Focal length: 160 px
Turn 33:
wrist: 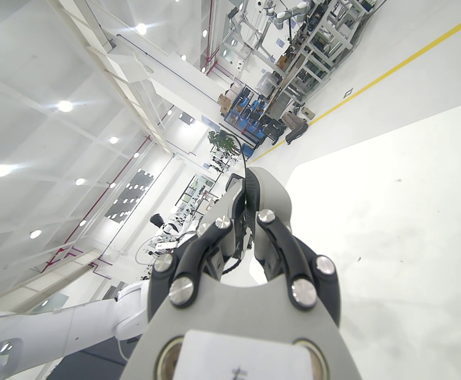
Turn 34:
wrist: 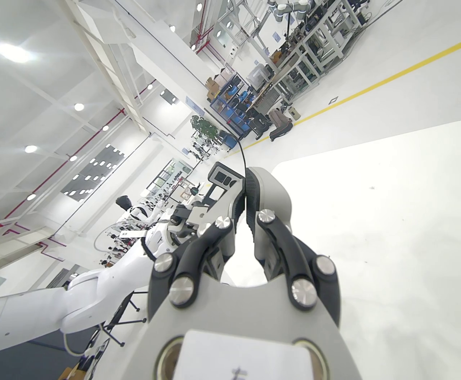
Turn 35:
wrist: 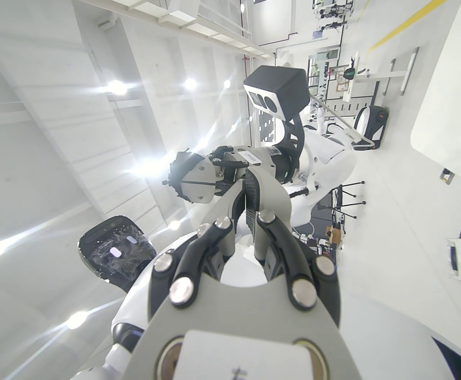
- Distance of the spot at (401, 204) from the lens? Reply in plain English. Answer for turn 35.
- The spot at (401, 204) is at a depth of 68.0 inches.
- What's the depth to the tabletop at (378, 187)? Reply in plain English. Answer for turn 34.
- From the lens, the tabletop at (378, 187) is about 15.5 inches away.
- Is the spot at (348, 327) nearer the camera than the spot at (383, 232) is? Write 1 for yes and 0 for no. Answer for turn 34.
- 1
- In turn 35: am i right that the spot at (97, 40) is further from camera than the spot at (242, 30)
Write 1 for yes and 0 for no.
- 0
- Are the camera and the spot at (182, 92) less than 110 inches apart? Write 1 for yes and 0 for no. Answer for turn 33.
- 0
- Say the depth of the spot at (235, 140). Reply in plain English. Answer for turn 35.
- The spot at (235, 140) appears at a camera distance of 270.2 inches.
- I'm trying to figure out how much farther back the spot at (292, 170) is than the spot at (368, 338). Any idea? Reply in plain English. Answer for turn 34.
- The front-to-back separation from the spot at (368, 338) back to the spot at (292, 170) is 19.3 inches.
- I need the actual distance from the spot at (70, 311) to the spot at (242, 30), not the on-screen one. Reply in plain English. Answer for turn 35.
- Taking depth into account, the spot at (70, 311) and the spot at (242, 30) are 351.0 inches apart.
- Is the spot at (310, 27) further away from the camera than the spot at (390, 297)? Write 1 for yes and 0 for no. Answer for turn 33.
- 1
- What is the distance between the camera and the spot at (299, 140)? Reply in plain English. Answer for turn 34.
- Looking through the camera, the spot at (299, 140) is about 91.7 inches away.
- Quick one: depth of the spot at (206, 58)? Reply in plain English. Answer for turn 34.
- Along the camera's viewing axis, the spot at (206, 58) is 246.2 inches out.
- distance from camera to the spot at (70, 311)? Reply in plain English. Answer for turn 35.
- The distance between the camera and the spot at (70, 311) comes out to 116.0 inches.
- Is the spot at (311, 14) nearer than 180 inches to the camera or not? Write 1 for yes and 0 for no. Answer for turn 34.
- 1
